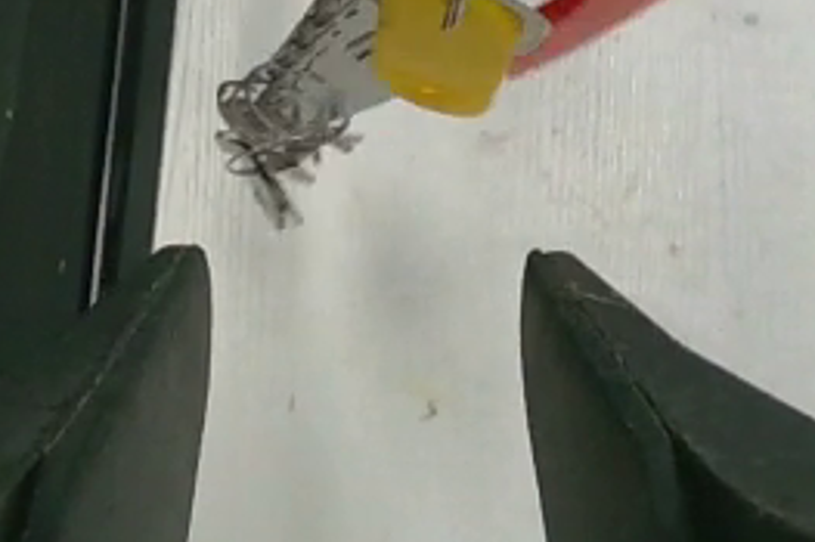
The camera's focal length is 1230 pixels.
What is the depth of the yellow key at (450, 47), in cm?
17.6
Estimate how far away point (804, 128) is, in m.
0.46
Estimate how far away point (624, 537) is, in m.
0.09
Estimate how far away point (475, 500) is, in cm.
43.1
